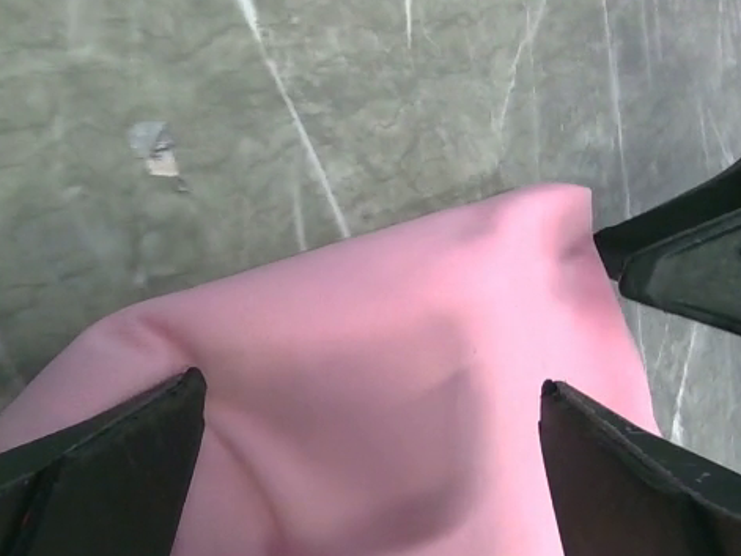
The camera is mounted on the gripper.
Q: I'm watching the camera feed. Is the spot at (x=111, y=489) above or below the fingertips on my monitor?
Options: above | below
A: below
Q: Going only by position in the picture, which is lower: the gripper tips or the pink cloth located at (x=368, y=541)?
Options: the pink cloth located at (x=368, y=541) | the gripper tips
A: the pink cloth located at (x=368, y=541)
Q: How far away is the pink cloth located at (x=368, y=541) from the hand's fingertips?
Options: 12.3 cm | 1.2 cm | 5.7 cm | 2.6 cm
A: 5.7 cm
